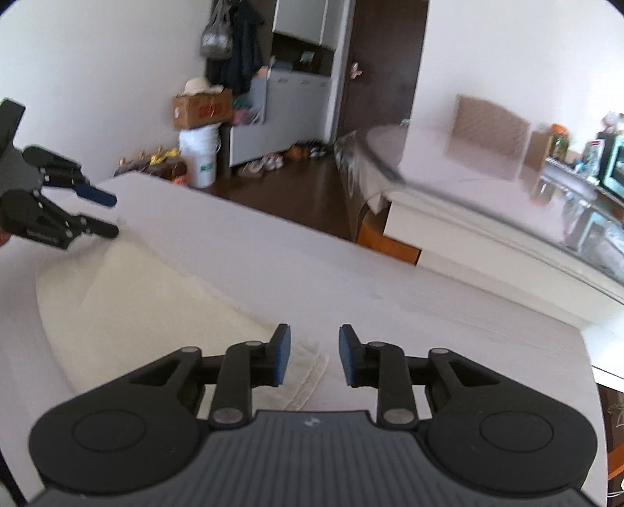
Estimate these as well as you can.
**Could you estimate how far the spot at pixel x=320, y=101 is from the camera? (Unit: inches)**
Approximately 116.8 inches

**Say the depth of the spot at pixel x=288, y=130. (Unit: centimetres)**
Approximately 268.3 centimetres

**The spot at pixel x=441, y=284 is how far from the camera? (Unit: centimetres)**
Approximately 30.9 centimetres

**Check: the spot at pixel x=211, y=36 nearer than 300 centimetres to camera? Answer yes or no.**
Yes

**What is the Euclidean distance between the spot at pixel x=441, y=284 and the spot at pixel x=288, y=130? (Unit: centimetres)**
Approximately 275.0 centimetres

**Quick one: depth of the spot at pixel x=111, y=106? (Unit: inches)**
Approximately 53.0 inches

